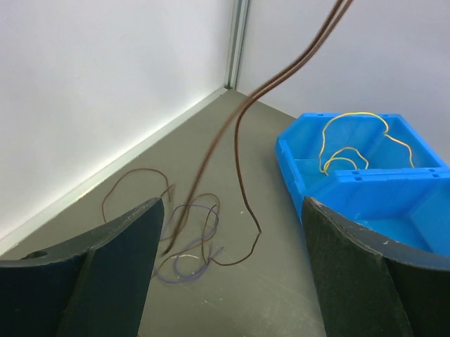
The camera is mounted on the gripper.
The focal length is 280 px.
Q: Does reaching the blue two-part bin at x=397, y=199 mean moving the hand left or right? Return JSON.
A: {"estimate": "right"}
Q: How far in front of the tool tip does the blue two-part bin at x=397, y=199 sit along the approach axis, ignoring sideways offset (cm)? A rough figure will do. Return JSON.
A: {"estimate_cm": 17}
